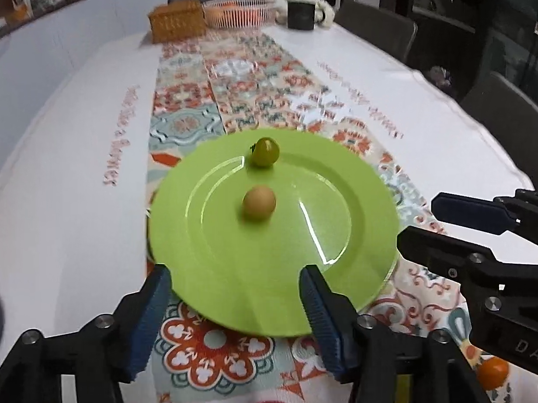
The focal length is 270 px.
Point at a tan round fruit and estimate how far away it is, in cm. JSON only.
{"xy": [258, 202], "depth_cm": 22.1}
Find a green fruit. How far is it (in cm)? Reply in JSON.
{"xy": [266, 152], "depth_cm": 25.8}
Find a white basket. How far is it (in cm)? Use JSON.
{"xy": [238, 12], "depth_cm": 66.2}
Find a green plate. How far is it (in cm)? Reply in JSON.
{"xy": [348, 254], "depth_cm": 20.1}
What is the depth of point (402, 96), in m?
0.395
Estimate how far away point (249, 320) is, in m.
0.164
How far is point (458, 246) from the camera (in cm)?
8.7
